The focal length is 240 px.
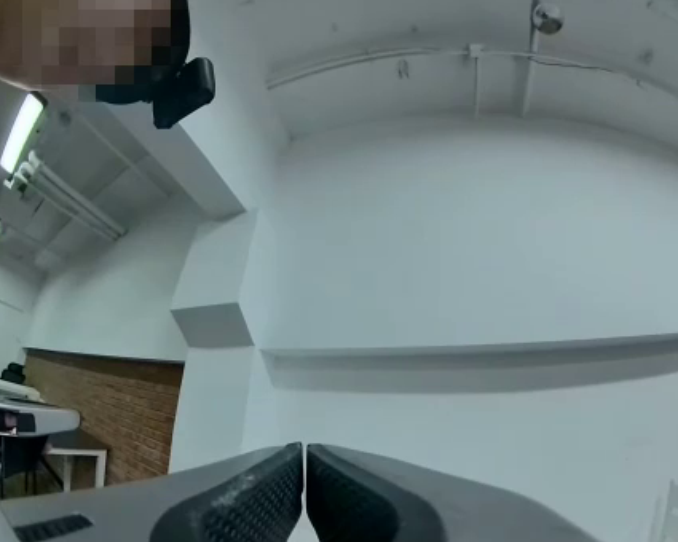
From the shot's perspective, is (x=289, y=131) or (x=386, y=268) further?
(x=289, y=131)

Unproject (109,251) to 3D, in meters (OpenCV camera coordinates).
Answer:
(-2.846, -0.404, 2.283)

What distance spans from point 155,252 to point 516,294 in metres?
2.543

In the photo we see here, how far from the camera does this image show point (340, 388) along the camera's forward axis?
3.190 ft

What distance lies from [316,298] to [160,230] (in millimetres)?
1953

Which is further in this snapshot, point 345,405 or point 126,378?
point 126,378

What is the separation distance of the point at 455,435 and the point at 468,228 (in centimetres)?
90.5

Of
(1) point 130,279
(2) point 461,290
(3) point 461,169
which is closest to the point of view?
(2) point 461,290

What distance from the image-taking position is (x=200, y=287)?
103.7 centimetres

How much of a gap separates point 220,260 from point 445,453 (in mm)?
1304

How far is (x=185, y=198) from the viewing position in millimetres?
2177

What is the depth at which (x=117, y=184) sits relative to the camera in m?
2.136

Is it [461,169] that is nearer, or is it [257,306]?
[257,306]

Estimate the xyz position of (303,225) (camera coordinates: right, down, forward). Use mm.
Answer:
(-192, -258, 1362)

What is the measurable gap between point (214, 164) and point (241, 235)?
35.6cm

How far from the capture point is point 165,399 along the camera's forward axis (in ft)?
3.895

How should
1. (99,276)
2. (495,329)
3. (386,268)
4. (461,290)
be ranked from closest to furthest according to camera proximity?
(495,329) < (461,290) < (386,268) < (99,276)

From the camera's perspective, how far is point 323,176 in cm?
158.4

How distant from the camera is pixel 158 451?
0.996m

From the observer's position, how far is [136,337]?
135.2 cm

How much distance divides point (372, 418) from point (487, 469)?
1.687ft

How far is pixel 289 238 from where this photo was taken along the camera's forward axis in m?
1.336

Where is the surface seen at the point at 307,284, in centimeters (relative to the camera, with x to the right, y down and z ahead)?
(-14.9, 6.2, 113.4)
